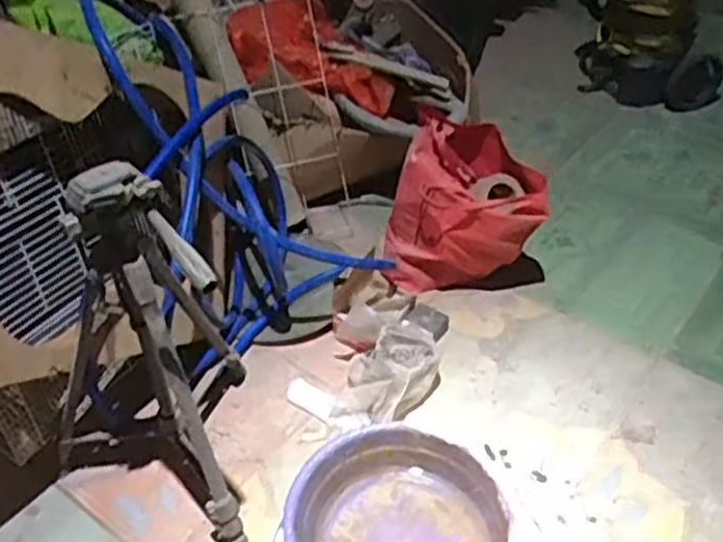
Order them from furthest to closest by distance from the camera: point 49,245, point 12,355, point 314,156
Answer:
point 314,156, point 49,245, point 12,355

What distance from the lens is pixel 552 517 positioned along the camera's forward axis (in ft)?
3.51

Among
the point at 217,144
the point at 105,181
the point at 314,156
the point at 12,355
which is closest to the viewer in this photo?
the point at 105,181

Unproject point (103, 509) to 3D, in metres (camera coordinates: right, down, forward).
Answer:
(-0.376, 0.347, 1.083)

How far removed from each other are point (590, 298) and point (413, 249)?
380mm

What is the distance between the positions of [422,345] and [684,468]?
438mm

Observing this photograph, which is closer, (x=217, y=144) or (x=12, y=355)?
(x=12, y=355)

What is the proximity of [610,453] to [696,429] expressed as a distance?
0.15 meters

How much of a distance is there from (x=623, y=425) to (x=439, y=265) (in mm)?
421

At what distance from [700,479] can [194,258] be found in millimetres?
815

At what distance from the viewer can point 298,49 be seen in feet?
5.03

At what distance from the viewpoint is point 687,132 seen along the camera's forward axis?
1.84 meters

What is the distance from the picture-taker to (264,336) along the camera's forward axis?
4.341 feet

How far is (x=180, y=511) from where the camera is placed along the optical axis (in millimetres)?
1073

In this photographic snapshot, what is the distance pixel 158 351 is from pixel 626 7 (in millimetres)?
1444

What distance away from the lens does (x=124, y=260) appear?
2.818 ft

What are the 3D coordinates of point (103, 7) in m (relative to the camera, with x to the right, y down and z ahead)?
(-0.447, -0.456, 1.287)

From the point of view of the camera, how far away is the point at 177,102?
3.837 ft

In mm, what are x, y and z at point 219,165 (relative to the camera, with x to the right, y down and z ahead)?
(-259, -193, 1357)

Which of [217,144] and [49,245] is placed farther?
[217,144]

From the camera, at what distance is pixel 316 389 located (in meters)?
1.23

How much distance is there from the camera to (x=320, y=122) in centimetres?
147.5

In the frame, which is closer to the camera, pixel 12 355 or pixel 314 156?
pixel 12 355
